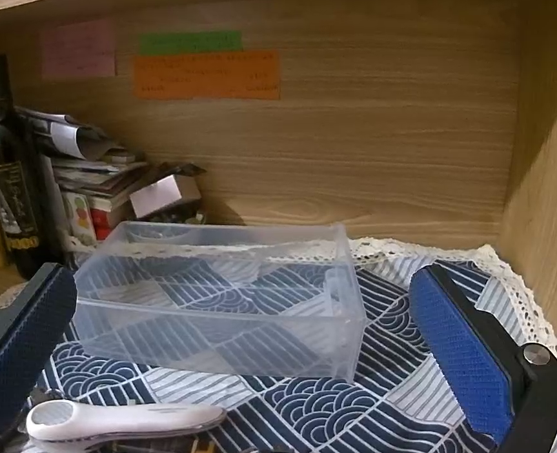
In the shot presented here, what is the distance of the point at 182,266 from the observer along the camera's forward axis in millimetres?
490

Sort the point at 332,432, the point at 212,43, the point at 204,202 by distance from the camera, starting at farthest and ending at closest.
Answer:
the point at 204,202, the point at 212,43, the point at 332,432

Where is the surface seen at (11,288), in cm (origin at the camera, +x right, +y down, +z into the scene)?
(-33.5, 9.4, 42.3)

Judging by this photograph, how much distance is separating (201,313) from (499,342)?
0.255 meters

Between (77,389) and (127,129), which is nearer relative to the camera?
(77,389)

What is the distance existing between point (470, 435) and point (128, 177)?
1.581ft

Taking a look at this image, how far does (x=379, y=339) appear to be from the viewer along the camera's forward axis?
374mm

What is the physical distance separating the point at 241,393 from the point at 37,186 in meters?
0.346

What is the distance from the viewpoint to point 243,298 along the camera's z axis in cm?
44.3

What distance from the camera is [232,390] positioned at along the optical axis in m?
0.321

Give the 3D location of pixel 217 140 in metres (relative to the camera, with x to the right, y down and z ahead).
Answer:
(-0.082, -0.116, 0.529)

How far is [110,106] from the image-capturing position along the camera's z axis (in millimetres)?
531

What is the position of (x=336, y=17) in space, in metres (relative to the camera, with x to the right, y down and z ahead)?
(0.075, -0.249, 0.430)

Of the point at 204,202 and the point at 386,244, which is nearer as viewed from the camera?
the point at 386,244

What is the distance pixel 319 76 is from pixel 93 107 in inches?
13.31

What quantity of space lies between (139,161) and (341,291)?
13.45 inches

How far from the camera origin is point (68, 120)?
425 millimetres

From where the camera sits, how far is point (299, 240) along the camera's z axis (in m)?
0.448

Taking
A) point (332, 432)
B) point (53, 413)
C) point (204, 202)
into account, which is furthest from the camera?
point (204, 202)

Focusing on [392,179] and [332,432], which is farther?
[392,179]

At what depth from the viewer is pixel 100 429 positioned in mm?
241

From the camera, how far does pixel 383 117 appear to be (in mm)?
477

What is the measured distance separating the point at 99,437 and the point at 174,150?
40.6 centimetres
